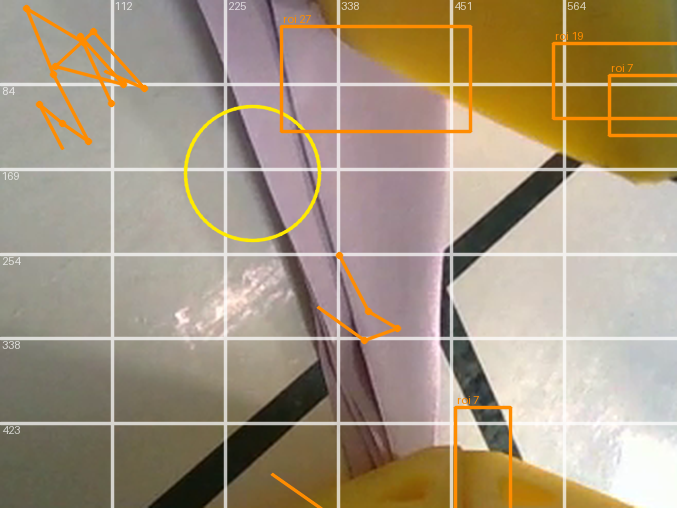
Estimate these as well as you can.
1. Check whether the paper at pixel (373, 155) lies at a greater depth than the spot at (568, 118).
Yes.
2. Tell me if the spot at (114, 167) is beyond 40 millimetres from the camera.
Yes.
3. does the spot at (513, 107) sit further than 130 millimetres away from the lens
No.
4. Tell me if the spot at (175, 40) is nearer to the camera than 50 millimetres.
No.
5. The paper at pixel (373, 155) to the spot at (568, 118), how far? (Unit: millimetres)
28 millimetres.
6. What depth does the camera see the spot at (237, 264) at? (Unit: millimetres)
78 millimetres.
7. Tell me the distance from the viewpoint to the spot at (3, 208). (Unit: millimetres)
66 millimetres.
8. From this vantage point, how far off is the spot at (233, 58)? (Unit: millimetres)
75 millimetres.
